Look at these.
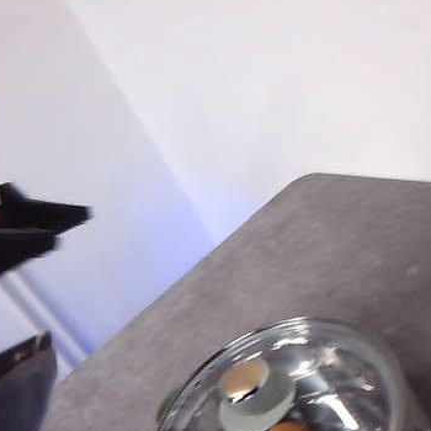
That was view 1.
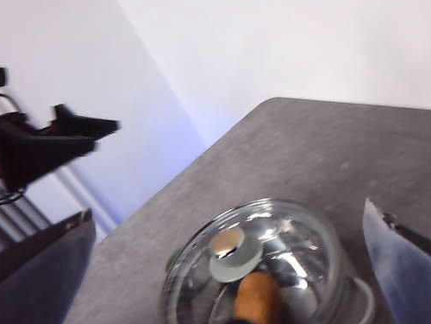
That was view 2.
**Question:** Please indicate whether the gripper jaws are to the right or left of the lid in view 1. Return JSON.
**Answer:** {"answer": "left"}

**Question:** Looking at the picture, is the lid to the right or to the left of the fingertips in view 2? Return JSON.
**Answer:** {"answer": "right"}

